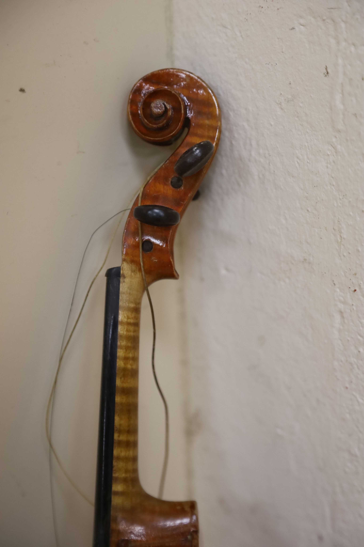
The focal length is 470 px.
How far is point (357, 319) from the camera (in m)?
0.242
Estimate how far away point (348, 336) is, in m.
0.245
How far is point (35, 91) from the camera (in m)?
0.263
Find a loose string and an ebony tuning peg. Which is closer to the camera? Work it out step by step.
Loose string: pixel (67, 343), depth ≈ 26.8 cm
Ebony tuning peg: pixel (156, 215), depth ≈ 22.8 cm
Compare the depths: 22.8 < 26.8
Closer: ebony tuning peg
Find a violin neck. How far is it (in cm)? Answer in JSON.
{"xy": [127, 386], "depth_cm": 23.2}
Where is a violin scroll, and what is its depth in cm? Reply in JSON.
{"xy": [183, 165], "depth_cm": 23.8}
